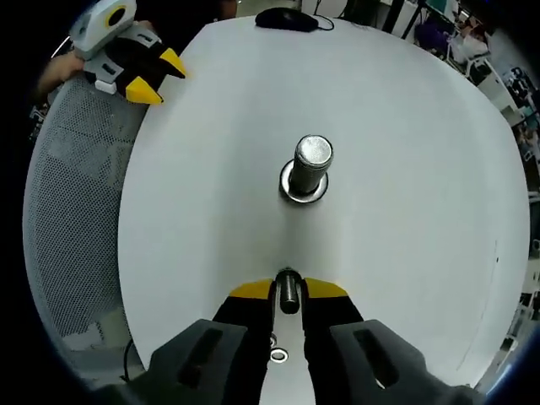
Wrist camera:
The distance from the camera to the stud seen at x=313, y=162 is 3 in.
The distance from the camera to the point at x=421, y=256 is 5 in.
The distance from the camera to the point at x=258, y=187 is 6 in.
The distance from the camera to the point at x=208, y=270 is 5 in.
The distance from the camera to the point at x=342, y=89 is 7 in.
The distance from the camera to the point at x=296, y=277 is 5 in.
